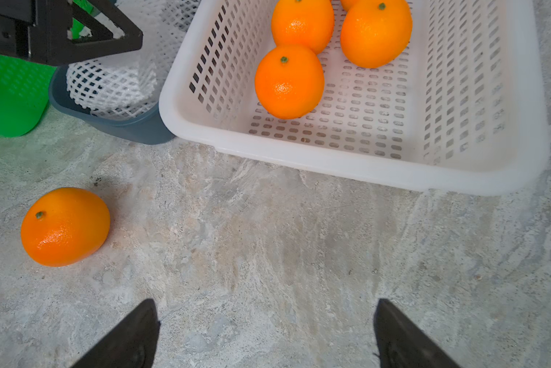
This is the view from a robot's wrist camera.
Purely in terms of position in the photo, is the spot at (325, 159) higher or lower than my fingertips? higher
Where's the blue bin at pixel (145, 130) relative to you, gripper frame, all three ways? 133 mm to the left / 1 mm up / 203 mm forward
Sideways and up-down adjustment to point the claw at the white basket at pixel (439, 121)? 168 mm to the right / 21 mm up
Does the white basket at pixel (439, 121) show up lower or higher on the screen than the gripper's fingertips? higher
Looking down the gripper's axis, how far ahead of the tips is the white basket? 169 mm
